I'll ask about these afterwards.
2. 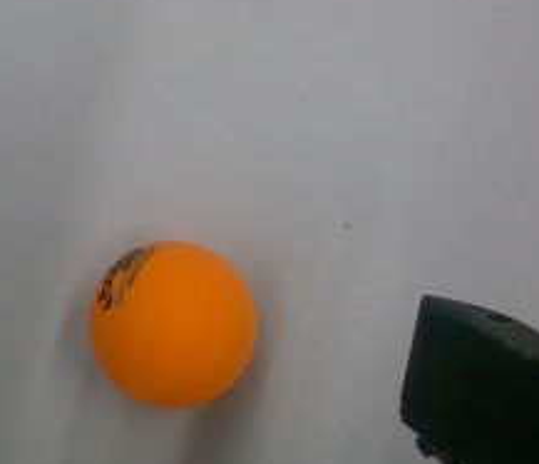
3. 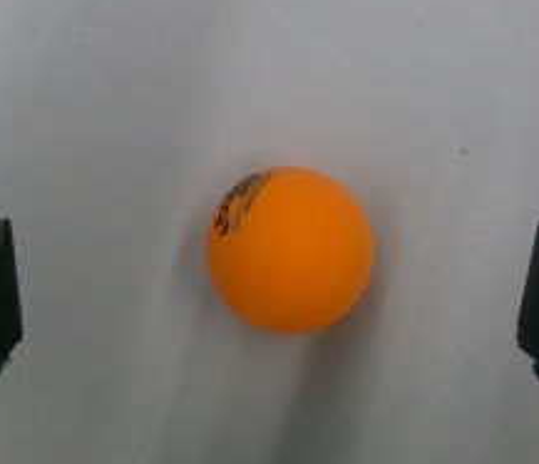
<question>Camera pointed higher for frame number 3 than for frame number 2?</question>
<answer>No.</answer>
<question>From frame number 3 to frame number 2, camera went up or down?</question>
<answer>Up.</answer>
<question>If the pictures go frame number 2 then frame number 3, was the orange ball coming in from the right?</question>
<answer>No.</answer>
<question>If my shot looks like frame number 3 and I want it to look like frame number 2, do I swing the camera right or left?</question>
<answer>Right.</answer>
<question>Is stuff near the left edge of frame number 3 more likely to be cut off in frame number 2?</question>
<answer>Yes.</answer>
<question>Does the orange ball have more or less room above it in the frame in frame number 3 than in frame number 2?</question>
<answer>Less.</answer>
